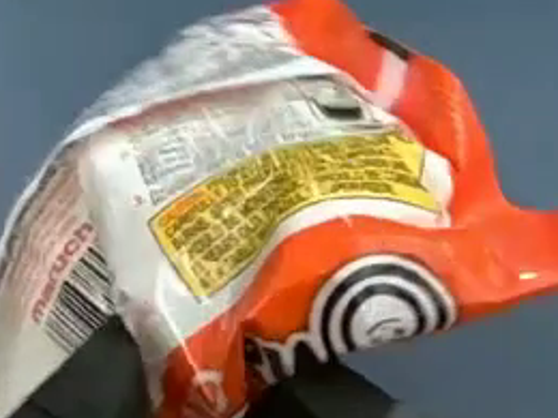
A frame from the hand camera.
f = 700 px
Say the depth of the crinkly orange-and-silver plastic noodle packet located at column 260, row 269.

0.085 meters

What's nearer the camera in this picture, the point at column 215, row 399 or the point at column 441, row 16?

the point at column 215, row 399

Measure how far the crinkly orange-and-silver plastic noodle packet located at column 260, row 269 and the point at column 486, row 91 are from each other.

0.115 meters

